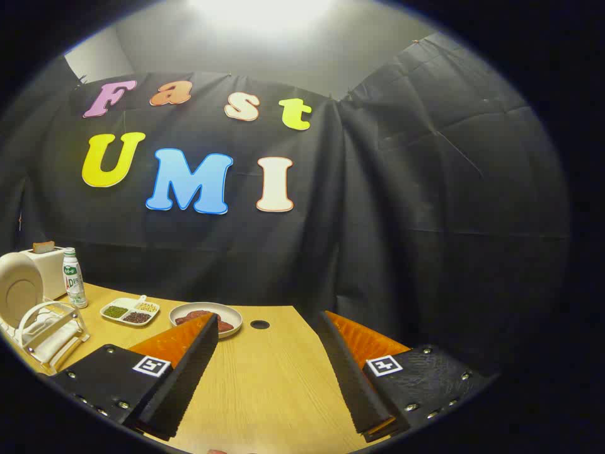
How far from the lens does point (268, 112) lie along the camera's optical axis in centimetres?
96.9

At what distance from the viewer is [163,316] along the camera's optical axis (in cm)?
39.3

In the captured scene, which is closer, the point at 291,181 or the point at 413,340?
the point at 413,340

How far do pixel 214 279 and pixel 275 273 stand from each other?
26.3cm

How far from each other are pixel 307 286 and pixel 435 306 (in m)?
0.575

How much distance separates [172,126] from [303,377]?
113.7cm

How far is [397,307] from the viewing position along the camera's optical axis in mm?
680

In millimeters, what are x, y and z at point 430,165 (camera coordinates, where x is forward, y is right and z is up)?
(631, 485, 263)

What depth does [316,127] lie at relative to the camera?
3.523 feet

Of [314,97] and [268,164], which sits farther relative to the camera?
[314,97]

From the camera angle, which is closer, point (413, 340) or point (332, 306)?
point (413, 340)

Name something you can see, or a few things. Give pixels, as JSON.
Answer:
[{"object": "white wire dish rack", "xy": [53, 331]}, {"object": "round cream plate", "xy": [15, 291]}]

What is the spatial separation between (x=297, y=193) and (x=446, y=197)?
25.61 inches

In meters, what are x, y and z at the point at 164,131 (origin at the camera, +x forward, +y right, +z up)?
(0.702, -0.613, 0.527)

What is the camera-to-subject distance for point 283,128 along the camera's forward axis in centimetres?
99.7

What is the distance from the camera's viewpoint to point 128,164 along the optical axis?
61.6 cm

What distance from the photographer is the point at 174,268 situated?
69.5 cm

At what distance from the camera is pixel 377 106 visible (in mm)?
863
